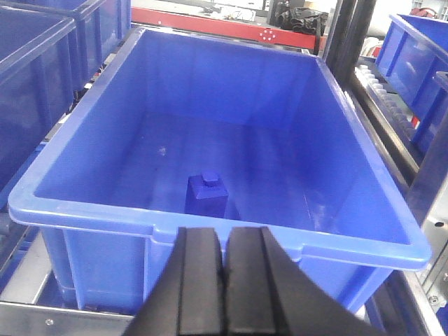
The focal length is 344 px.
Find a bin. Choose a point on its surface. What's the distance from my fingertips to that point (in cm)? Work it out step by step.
Where the fingertips would meet: at (224, 241), depth ≈ 12.0 cm
Bin: at (91, 210), depth ≈ 28.0 cm
Forward = object depth - fingertip depth = 28.0 - 12.0 = 16.0 cm
Right of the fingertips ≈ -10.8 cm
Down from the fingertips ≈ 1.4 cm
Straight-line distance = √(forward² + right² + down²) = √(16.0² + (-10.8)² + 1.4²) = 19.4 cm
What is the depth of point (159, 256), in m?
0.30
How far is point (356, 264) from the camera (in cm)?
29.0
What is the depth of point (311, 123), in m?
0.62
